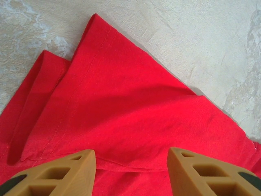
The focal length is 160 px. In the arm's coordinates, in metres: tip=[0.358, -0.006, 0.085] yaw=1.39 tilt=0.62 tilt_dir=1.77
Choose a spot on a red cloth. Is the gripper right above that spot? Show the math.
Red cloth: pixel (122, 106)
Where the gripper would land: (94, 123)
Gap right in the picture ≈ 0.032 m
Gap up in the picture ≈ 0.010 m
Picture right, in the arm's axes = (cos(yaw), sin(yaw)) = (cos(1.39), sin(1.39)) = (0.180, 0.984)
Picture up, in the arm's axes = (-sin(yaw), cos(yaw)) = (-0.984, 0.180)
Move = gap right · picture right + gap up · picture up = 0.032 · (0.180, 0.984) + 0.010 · (-0.984, 0.180) = (-0.004, 0.033) m
Target = tip + move = (0.358, -0.006) + (-0.004, 0.033) = (0.354, 0.027) m
Distance to move = √((-0.004)² + 0.033²) = 0.033 m
Lined up (within 0.02 m)? 0.033 ≥ 0.02, so no
